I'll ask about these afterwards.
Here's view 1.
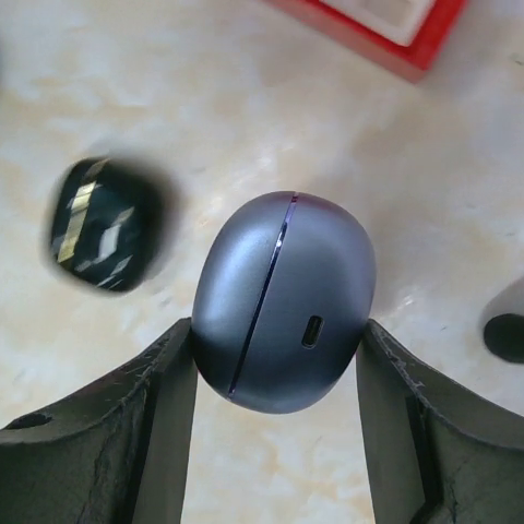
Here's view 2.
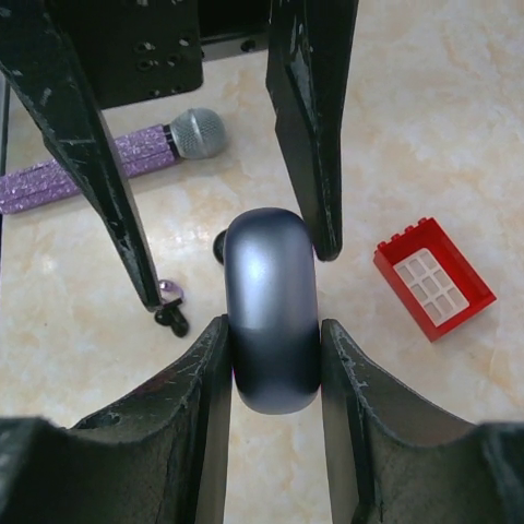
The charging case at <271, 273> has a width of 26 millimeters.
